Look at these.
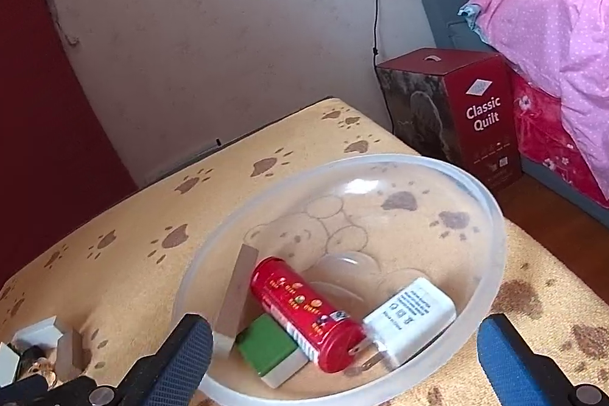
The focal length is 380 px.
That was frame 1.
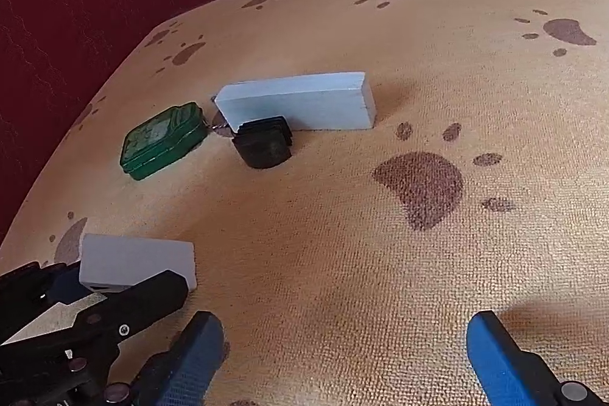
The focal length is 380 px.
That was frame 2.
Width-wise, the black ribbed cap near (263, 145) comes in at 3.1cm.
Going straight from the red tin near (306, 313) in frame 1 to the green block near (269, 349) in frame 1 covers 3.2cm.
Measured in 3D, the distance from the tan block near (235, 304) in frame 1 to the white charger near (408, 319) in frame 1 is 11.0cm.
